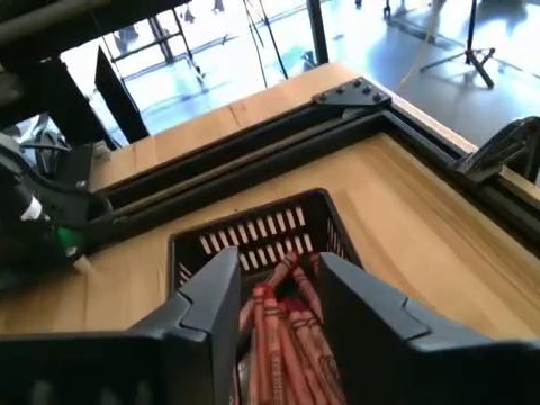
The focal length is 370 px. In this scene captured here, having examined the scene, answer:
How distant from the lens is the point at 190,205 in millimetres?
342

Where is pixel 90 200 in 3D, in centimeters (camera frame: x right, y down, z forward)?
(-17.9, -0.2, 35.5)

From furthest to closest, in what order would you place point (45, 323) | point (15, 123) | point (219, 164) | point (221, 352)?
point (15, 123) > point (219, 164) > point (45, 323) > point (221, 352)

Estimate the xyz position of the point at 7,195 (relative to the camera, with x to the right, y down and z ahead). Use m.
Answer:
(-0.211, -0.006, 0.282)

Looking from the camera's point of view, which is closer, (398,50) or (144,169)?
(144,169)

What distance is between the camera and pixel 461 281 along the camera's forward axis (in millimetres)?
233

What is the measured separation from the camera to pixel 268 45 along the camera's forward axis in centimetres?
288.1

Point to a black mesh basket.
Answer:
(258, 230)

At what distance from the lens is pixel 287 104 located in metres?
0.446

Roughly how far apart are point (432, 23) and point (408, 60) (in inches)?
13.16

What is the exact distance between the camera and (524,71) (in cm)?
183.3

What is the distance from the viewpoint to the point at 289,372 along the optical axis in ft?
0.670

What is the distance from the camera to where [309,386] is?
198 millimetres

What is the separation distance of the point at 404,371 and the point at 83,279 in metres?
0.319

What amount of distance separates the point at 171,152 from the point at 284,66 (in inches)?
88.76

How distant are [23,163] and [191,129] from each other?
0.201m

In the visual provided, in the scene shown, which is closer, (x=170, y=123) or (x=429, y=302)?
(x=429, y=302)

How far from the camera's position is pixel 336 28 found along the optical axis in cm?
282.6
